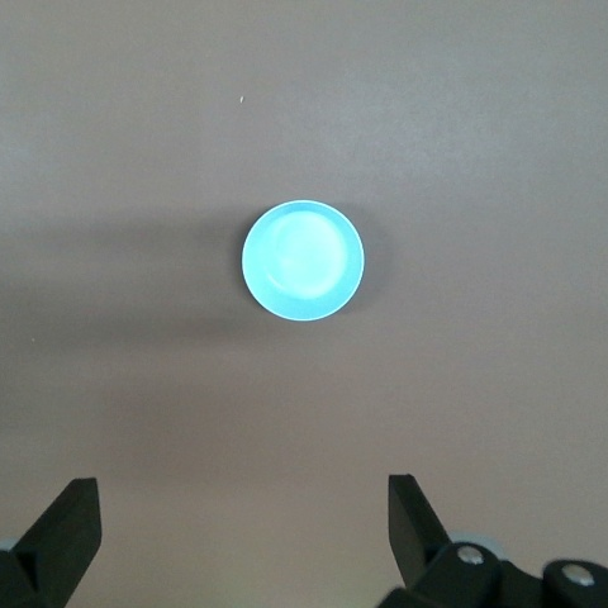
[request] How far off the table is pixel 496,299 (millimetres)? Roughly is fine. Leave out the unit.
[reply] 0
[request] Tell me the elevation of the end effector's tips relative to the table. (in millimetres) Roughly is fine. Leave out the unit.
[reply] 374
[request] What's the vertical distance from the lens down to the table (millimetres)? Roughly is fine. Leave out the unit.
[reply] 517
